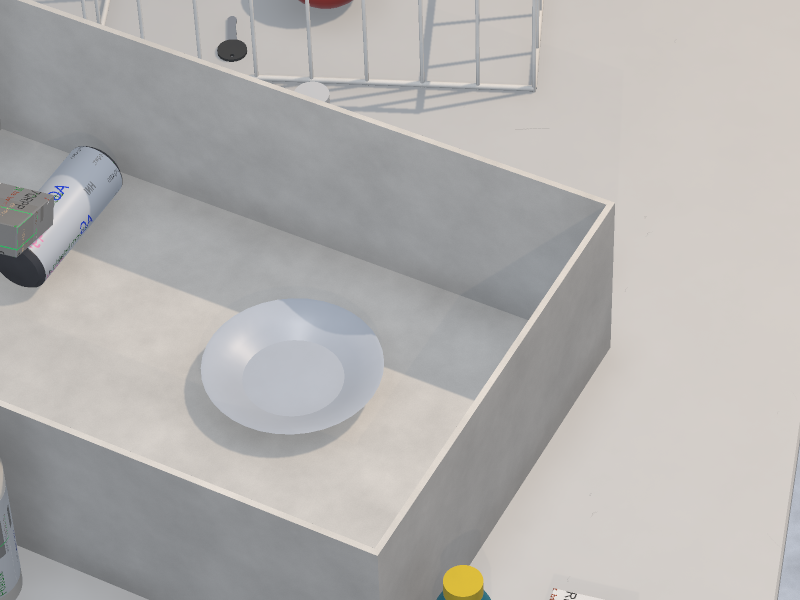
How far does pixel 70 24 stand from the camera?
2.75 meters

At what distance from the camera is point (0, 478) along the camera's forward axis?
96.34 inches

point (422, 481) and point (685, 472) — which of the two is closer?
point (422, 481)

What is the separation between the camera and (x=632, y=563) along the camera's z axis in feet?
8.37

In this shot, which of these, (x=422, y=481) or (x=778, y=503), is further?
(x=778, y=503)

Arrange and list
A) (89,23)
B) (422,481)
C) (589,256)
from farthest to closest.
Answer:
(89,23) > (589,256) > (422,481)

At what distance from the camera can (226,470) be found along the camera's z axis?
8.603 ft

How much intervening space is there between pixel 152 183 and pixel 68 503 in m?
0.44

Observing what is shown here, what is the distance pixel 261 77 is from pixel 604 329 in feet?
1.48

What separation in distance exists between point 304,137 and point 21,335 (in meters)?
0.29

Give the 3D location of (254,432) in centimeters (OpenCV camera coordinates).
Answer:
(-11.8, 10.8, 264.9)

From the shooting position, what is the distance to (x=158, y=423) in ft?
8.72

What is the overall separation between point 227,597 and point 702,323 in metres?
0.50

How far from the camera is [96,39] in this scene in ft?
9.03

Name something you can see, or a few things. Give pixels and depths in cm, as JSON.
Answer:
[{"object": "key", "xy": [232, 44], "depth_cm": 297.0}, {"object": "plate", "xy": [292, 366], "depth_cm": 269.2}]

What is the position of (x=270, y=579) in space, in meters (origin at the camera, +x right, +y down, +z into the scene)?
(-0.097, 0.208, 2.434)

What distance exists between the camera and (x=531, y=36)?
2972mm

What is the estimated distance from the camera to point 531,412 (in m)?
2.57
